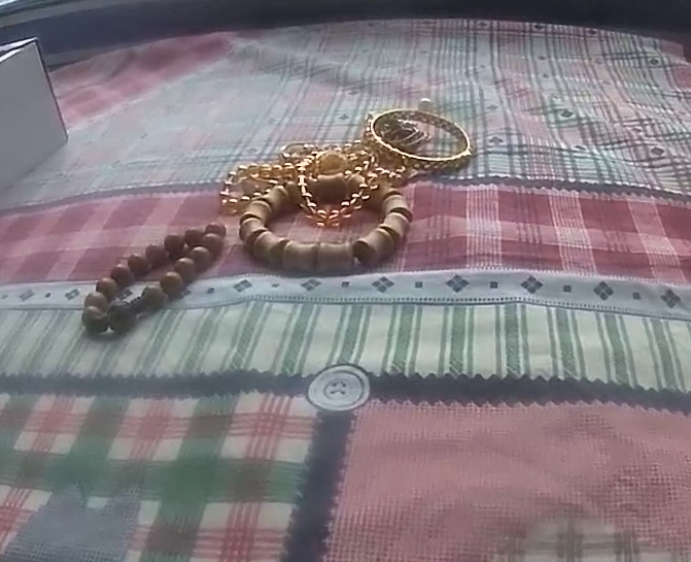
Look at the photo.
The point at <345, 42> to the point at <34, 194>, how far? Report lengths in centimeters. Tell me briefly.
The distance is about 31.0 centimetres.
Is the distance from the camera to the point at <615, 42> greater than the distance to the point at <385, 147>? Yes or no?
yes
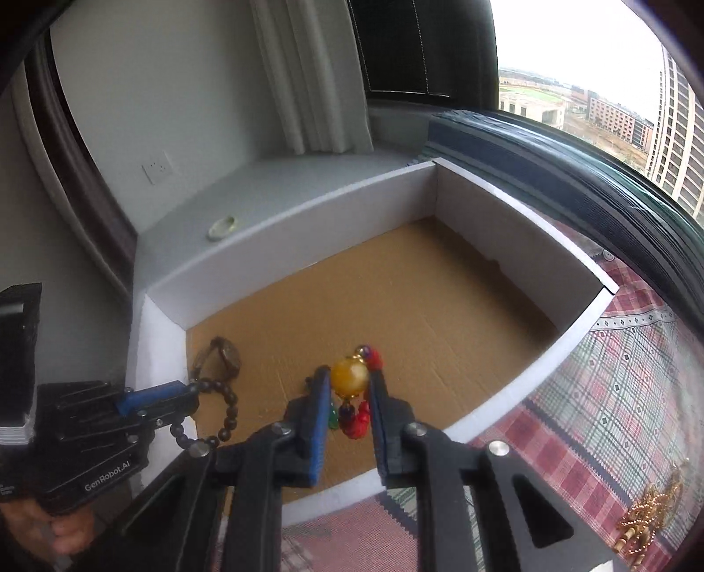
The point at <252, 113> to the point at <539, 320>, how far? Report lengths in centimeters. Tell me briefly.
The distance is about 94.8 centimetres.
Is the distance from the camera to the point at <155, 345> greater than the distance to the point at <252, 113>? Yes or no?
no
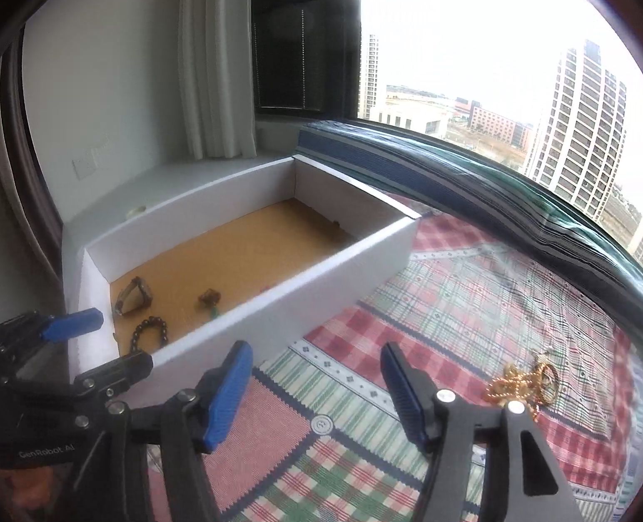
The point at <497, 279> to the point at <212, 327>, how far? Report lengths in centimeters. Tell me briefly.
The distance is about 45.0 centimetres.
Is the distance from the camera to the point at <149, 118> greater than the distance to the point at <217, 403>? Yes or no?
yes
